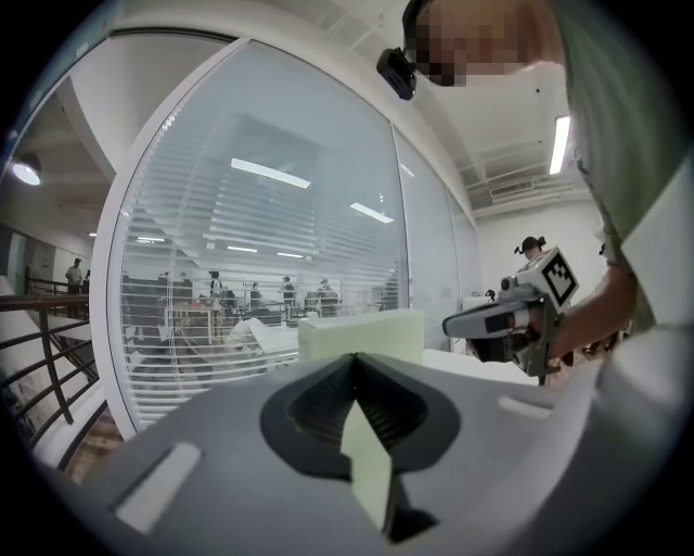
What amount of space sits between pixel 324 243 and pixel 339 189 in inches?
9.11

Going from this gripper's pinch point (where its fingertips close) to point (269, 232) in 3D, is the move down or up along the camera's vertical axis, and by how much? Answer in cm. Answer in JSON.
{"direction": "up", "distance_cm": 16.6}

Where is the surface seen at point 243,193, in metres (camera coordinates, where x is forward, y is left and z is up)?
(0.362, 0.272, 0.213)

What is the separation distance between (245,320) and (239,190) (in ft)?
1.100

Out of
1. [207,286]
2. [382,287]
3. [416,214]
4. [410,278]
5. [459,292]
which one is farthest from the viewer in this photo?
[459,292]

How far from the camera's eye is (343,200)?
577 millimetres

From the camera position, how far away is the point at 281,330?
409 mm

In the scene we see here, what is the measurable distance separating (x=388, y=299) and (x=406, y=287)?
5.77 inches

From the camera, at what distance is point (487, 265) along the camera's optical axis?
269.9 centimetres

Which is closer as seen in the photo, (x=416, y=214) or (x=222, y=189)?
(x=222, y=189)

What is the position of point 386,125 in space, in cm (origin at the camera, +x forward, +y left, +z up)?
(87.3, -27.3, 102.7)

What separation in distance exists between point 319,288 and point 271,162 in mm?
415

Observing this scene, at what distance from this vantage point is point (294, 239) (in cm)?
45.4

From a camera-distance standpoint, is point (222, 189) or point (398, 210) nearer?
point (222, 189)

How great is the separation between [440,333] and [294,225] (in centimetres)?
116.2

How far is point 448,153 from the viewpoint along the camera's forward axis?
82.63 inches

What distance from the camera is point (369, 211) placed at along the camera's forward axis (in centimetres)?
66.0

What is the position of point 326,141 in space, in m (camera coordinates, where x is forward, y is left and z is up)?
(0.546, 0.080, 0.533)

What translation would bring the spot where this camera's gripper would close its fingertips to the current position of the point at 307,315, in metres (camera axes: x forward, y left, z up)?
(0.352, 0.123, -0.066)

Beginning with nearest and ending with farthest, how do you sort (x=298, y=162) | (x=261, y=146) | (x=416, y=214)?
(x=261, y=146), (x=298, y=162), (x=416, y=214)

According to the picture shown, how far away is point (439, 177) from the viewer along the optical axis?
1.454 metres

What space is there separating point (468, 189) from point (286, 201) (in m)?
3.709

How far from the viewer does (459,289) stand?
143.6 centimetres

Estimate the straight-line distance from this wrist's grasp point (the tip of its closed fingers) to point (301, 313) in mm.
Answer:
373

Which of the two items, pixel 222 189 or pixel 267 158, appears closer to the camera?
pixel 222 189

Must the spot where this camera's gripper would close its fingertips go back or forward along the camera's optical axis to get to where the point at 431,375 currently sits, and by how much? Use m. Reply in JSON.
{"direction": "back", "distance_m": 0.045}

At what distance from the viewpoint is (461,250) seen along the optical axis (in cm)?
164.6
